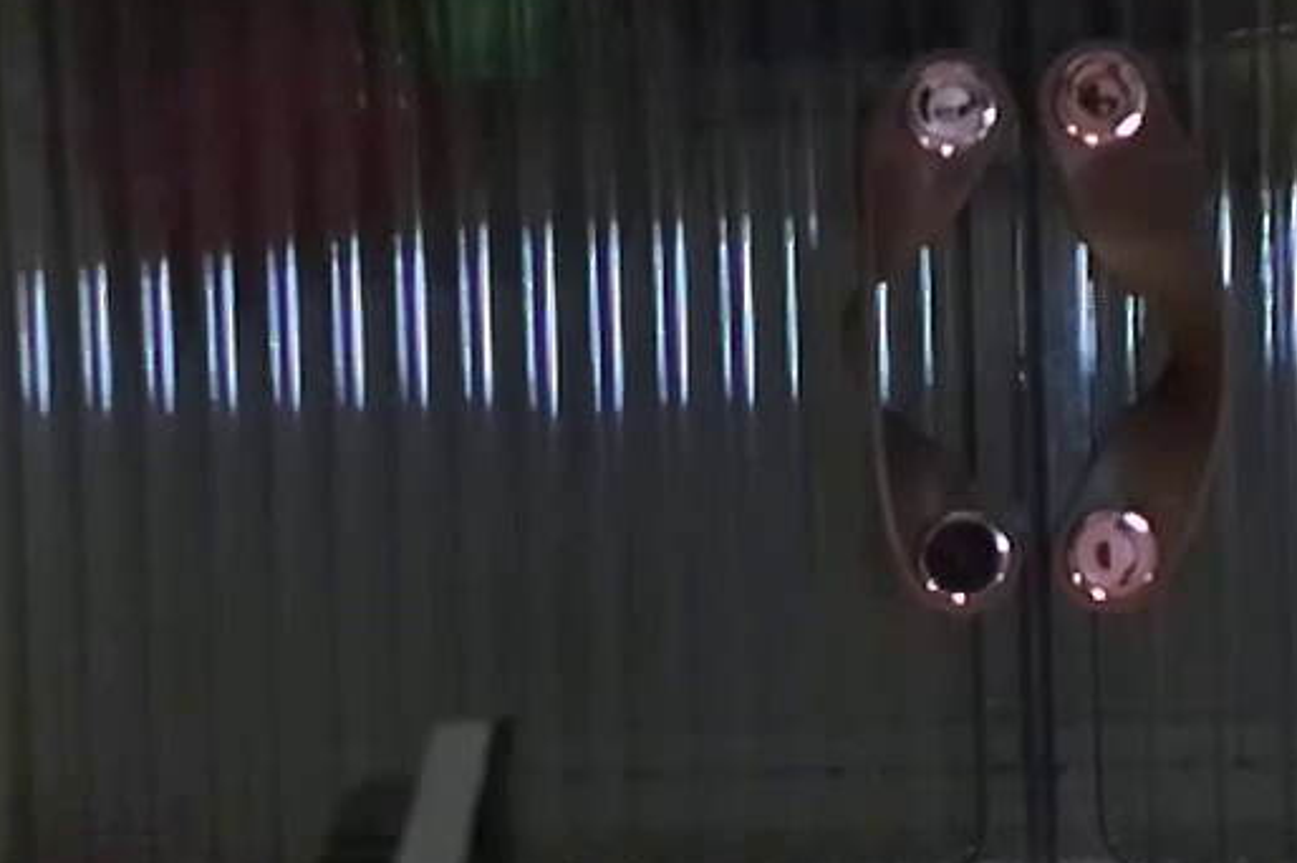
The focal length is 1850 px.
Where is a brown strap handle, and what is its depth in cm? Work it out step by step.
Pixel: (1119, 140)
Opposite edges: (1125, 50), (1149, 597)
Apparent size = sqrt((1149 - 1125)^2 + (597 - 50)^2) = 548 px
True size ≈ 9.4 cm
Depth = focal length * true size / apparent size = 1850 * 9.4 / 548 = 31.7 cm
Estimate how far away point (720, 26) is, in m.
0.329
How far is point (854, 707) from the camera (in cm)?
32.9
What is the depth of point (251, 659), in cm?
34.0
